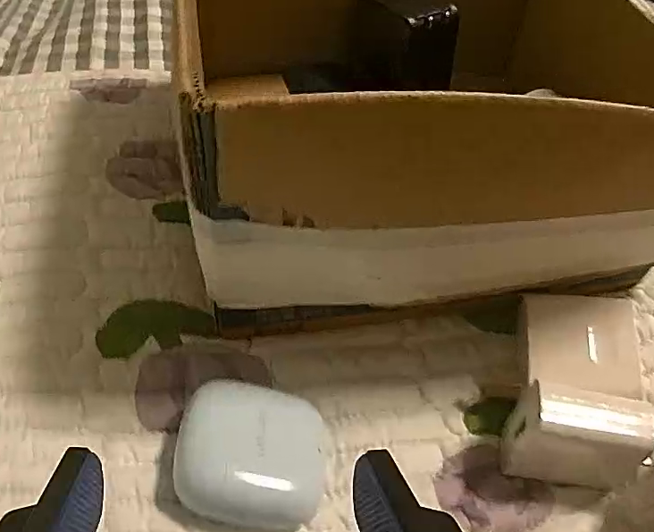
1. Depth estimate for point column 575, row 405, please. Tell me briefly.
Estimated at 175 millimeters.
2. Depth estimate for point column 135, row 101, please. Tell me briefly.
Estimated at 280 millimeters.
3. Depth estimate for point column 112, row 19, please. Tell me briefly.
Estimated at 335 millimeters.
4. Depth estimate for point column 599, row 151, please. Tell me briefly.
Estimated at 156 millimeters.
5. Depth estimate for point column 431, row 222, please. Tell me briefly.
Estimated at 163 millimeters.
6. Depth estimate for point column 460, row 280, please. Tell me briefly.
Estimated at 192 millimeters.
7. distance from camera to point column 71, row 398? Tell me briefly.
It's 170 millimeters away.
